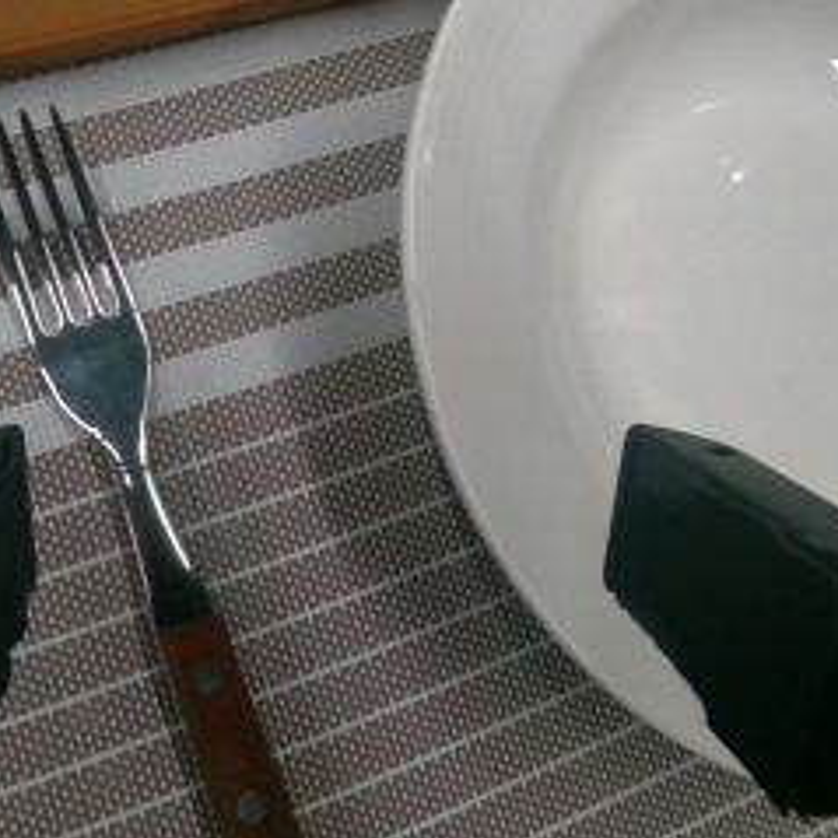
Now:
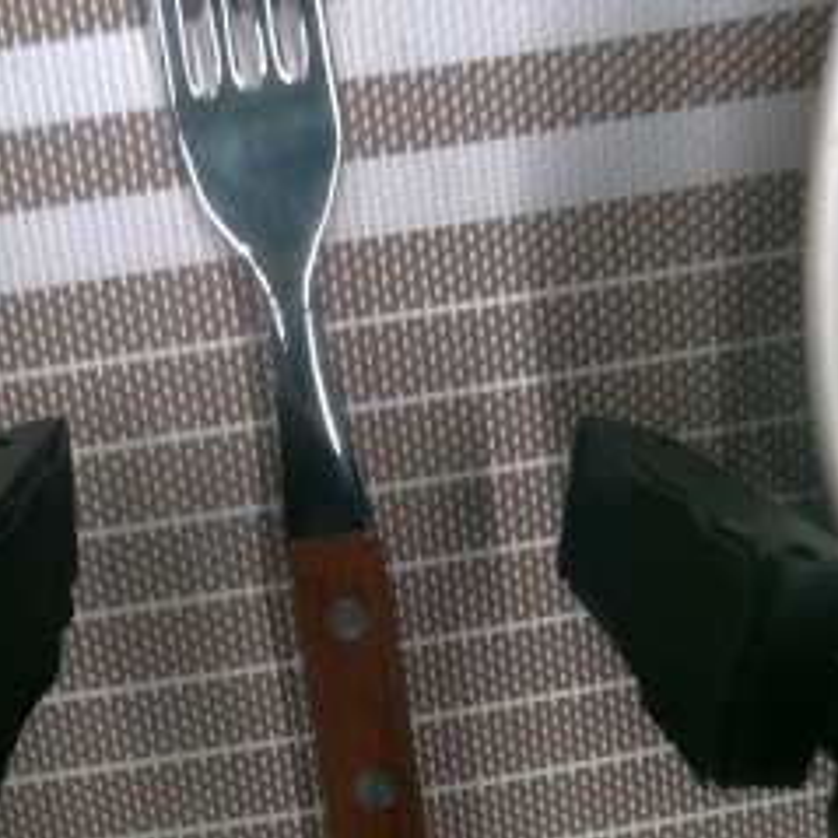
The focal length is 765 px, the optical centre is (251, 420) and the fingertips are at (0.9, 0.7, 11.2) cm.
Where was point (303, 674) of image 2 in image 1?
[188, 733]
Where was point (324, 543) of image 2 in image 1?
[182, 627]
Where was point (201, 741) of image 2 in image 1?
[120, 805]
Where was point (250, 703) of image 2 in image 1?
[153, 765]
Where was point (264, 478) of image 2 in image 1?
[135, 589]
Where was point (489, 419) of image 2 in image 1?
[286, 518]
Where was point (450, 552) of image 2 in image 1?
[263, 625]
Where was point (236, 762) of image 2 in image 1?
[150, 817]
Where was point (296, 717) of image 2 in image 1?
[190, 769]
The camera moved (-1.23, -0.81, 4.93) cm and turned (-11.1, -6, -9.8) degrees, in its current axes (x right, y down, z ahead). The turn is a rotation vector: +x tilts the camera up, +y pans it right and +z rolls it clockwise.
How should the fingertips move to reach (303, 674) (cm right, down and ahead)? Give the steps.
Match in image 1: (188, 733)
Lens distortion: small
Corrected for the turn = (188, 733) rotated by (11.1, 6, 9.8) degrees = (232, 563)
Shift in y = 563 - 674 = -111 px
Pixels from centre = 563 - 420 = 143 px
Depth = (focal length · move down - pixels from centre · move ahead) / shift = (765 · (-0.81) - 143 · 4.93) / (-111) = (-619.65 - 704.99) / (-111) = -1324.64 / (-111) = 11.9 cm
Right of the camera = (x - centre x) · depth / focal length = (303 - 251) · 11.9 / 765 = 0.8 cm
Down from the camera = (y - centre y) · depth / focal length = (674 - 420) · 11.9 / 765 = 4.0 cm
From the fingertips = (right, down, depth) - fingertips = (0.8, 4.0, 11.9) - (0.9, 0.7, 11.2) = (-0.1, 3.3, 0.7) cm
Between the fingers? no
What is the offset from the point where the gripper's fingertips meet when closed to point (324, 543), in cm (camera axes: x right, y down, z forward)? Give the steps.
Match in image 1: (182, 627)
Lens distortion: small
Corrected for the turn = (182, 627) rotated by (11.1, 6, 9.8) degrees = (243, 467)
Shift in x = 243 - 324 = -81 px
Pixels from centre = 243 - 251 = -8 px
Depth = (focal length · move right - pixels from centre · move ahead) / shift = (765 · (-1.23) - (-8) · 4.93) / (-81) = (-940.95 - (-39.44)) / (-81) = -901.51 / (-81) = 11.1 cm
Right of the camera = (x - centre x) · depth / focal length = (324 - 251) · 11.1 / 765 = 1.1 cm
Down from the camera = (y - centre y) · depth / focal length = (543 - 420) · 11.1 / 765 = 1.8 cm
From the fingertips = (right, down, depth) - fingertips = (1.1, 1.8, 11.1) - (0.9, 0.7, 11.2) = (0.2, 1.1, -0.1) cm
Between the fingers? maybe
